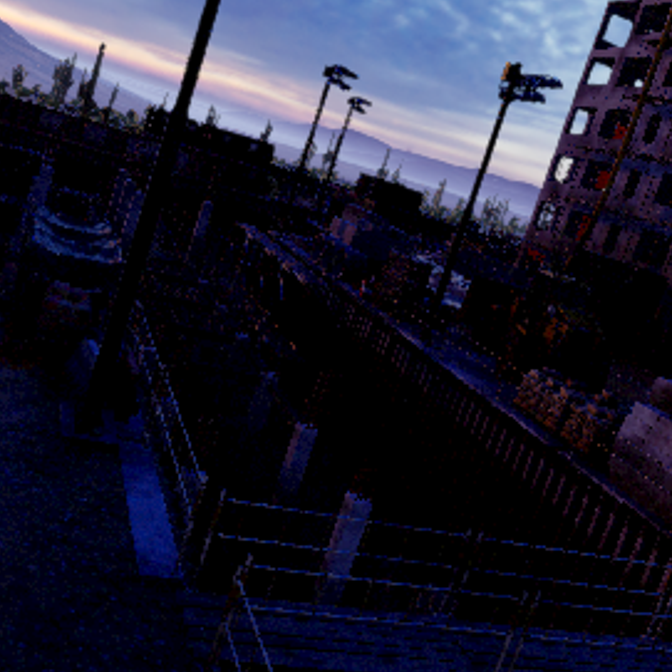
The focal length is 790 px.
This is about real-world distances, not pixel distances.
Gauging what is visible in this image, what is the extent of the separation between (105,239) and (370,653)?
49.6 feet

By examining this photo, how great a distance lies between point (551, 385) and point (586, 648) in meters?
13.4

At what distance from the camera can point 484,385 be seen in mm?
28127

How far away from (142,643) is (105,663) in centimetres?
60

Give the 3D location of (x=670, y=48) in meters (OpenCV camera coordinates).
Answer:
(23.42, -20.43, 55.05)

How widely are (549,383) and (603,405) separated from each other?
5.60 feet

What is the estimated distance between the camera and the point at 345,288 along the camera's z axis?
39143 millimetres

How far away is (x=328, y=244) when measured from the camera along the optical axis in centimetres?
4247

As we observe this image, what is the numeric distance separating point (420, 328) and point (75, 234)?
17.2 meters

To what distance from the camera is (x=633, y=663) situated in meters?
12.9

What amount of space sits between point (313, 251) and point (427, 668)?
34.8 metres

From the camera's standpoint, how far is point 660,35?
56140 millimetres

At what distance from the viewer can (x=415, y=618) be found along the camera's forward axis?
39.2ft

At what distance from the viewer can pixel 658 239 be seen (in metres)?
55.8

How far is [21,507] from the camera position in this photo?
11.1 m

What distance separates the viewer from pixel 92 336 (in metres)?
19.3

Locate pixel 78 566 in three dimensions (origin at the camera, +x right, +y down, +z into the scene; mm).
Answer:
(-3329, 2887, 10398)

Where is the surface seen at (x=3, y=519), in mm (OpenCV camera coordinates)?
(-4464, 2393, 10730)

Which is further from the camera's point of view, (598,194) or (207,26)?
(598,194)
